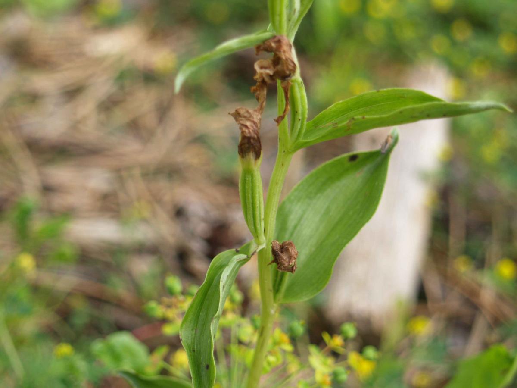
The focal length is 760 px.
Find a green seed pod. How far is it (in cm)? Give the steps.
Pixel: (252, 196)
Opposite edges: (248, 155), (257, 241)
Apparent size = sqrt((257 - 248)^2 + (241 - 155)^2) = 86 px
True size: about 2.2 cm
Depth = focal length * true size / apparent size = 760 * 2.2 / 86 = 19.4 cm
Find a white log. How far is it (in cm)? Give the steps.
Pixel: (394, 220)
Opposite edges: (361, 319), (440, 67)
Apparent size = sqrt((440 - 361)^2 + (319 - 67)^2) = 264 px
True size: about 15.4 cm
Depth = focal length * true size / apparent size = 760 * 15.4 / 264 = 44.3 cm
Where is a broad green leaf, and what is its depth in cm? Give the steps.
Pixel: (384, 113)
Opposite edges: (307, 124), (504, 105)
Apparent size = sqrt((504 - 307)^2 + (124 - 105)^2) = 198 px
True size: about 5.1 cm
Depth = focal length * true size / apparent size = 760 * 5.1 / 198 = 19.6 cm
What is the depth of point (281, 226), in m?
0.230
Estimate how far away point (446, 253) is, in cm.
48.6
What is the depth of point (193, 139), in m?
0.541
